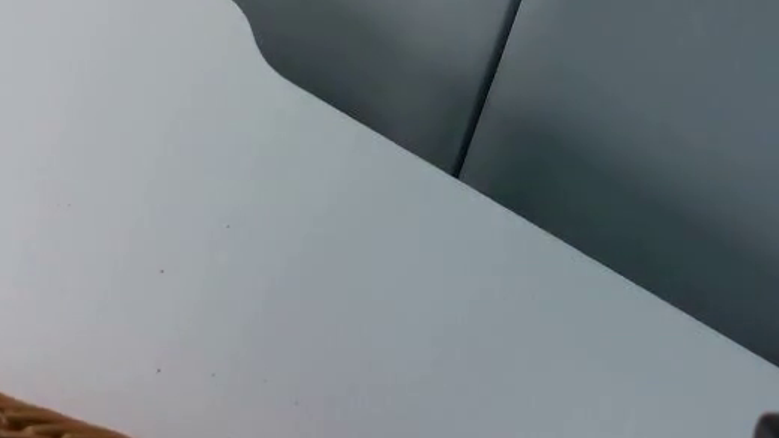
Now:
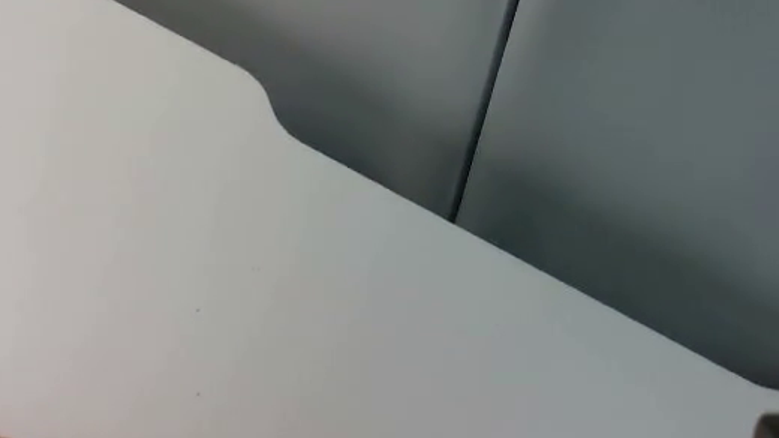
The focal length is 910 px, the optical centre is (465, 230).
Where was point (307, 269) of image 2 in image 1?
[293, 225]
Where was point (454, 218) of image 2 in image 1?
[459, 170]
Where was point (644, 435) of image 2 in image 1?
[670, 424]
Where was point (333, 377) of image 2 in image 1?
[320, 350]
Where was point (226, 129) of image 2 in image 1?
[203, 61]
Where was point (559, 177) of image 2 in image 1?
[581, 129]
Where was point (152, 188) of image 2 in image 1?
[115, 126]
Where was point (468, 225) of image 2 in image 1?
[474, 179]
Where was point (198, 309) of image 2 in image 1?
[166, 268]
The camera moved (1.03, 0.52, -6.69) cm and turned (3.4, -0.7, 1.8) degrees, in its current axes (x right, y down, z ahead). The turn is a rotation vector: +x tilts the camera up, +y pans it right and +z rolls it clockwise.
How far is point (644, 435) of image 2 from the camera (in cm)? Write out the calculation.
In image 1: (670, 424)
Lens distortion: small
Without the rotation = (670, 424) rotated by (-3.4, 0.7, -1.8) degrees = (692, 475)
Disparity in x = 692 − 644 = 48 px
Pixels from centre = 692 − 465 = 227 px
Depth = (focal length × move right − pixels from centre × move ahead) ÷ disparity = (910 × 1.03 − 227 × (-6.69)) ÷ 48 = (937.3 − (-1518.63)) ÷ 48 = 2455.93 ÷ 48 = 51.2 cm
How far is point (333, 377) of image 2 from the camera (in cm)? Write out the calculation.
In image 1: (320, 350)
Lens distortion: small
Without the rotation = (320, 350) rotated by (-3.4, 0.7, -1.8) degrees = (335, 410)
Disparity in y = 410 − 377 = 33 px
Pixels from centre = 410 − 230 = 180 px
Depth = (focal length × move down − pixels from centre × move ahead) ÷ disparity = (910 × 0.52 − 180 × (-6.69)) ÷ 33 = (473.2 − (-1204.2)) ÷ 33 = 1677.4 ÷ 33 = 50.8 cm
